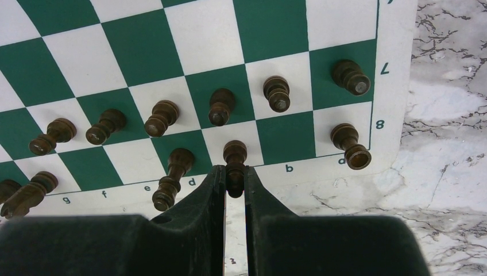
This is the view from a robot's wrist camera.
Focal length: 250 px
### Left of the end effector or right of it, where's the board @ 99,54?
left

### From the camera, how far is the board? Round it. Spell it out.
fourteen centimetres

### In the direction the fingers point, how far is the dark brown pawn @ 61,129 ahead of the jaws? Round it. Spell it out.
three centimetres

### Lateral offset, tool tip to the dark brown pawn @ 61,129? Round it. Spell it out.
left: eleven centimetres

